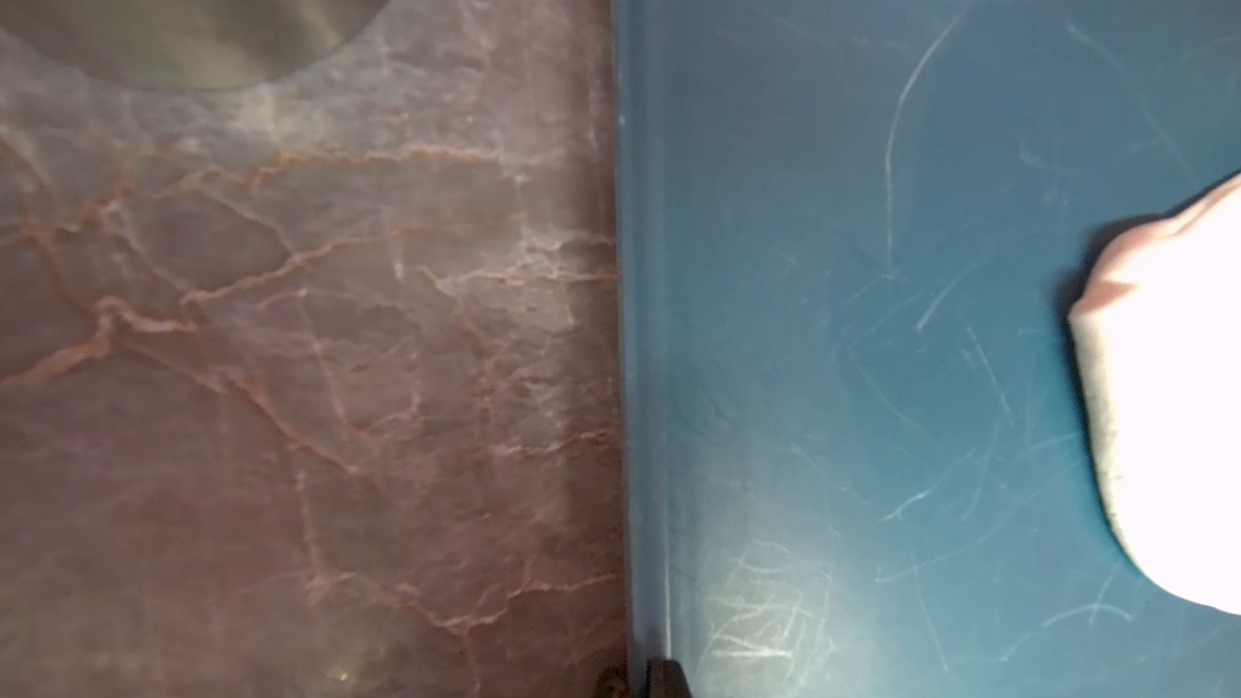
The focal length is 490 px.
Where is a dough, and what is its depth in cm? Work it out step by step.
Pixel: (1205, 318)
Edge pixels: (1206, 196), (1206, 604)
Span in the image = 604 - 196 = 408 px
Actual span ~ 8.4 cm
Depth = focal length * actual span / span in the image = 490 * 8.4 / 408 = 10.1 cm
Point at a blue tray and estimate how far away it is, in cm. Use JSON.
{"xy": [890, 152], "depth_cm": 9.7}
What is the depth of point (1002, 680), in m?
0.11
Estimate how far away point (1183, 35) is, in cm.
10.7
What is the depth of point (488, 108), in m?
0.09
